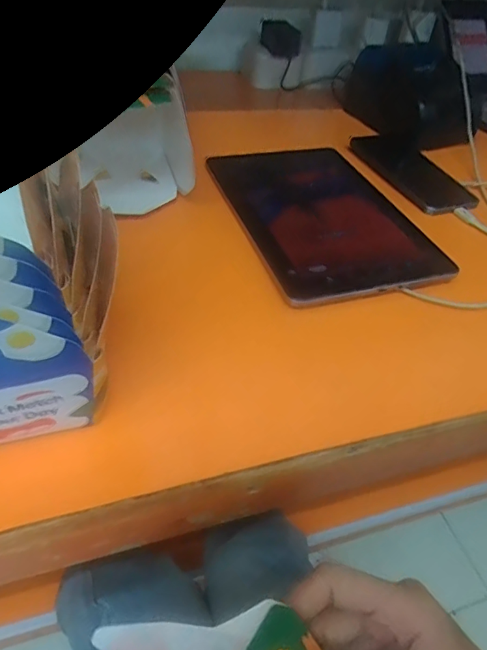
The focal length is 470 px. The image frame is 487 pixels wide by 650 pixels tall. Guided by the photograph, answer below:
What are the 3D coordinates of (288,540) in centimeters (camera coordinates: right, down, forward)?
(5.4, 26.0, 56.6)

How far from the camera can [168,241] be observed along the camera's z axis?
1.421ft

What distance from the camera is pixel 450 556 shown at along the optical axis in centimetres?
102.7

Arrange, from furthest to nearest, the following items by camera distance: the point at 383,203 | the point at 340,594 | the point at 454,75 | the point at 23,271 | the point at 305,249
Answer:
the point at 454,75, the point at 383,203, the point at 305,249, the point at 340,594, the point at 23,271

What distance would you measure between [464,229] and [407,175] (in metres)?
0.15

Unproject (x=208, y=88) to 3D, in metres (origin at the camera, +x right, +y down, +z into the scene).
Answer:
(-0.052, -0.352, 0.698)

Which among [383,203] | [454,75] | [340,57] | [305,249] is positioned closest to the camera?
[305,249]

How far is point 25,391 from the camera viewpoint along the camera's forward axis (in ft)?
0.78

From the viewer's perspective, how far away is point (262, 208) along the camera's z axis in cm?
46.1

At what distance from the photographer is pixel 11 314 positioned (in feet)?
0.64

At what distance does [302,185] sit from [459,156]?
0.23m

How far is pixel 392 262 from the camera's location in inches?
16.27

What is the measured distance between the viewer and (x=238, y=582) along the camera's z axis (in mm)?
454

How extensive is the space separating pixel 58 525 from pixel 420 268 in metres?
0.34

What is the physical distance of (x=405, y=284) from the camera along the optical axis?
39.4cm

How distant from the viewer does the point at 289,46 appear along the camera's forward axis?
0.69 m

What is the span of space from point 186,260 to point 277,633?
0.30 metres

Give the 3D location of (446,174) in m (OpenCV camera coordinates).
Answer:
(0.235, -0.174, 0.541)

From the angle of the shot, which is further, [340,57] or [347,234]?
[340,57]

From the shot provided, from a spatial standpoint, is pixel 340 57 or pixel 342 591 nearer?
pixel 342 591

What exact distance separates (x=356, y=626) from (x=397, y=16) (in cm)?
78.6

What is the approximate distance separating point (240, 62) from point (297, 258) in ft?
1.64

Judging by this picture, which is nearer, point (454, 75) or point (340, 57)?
point (454, 75)
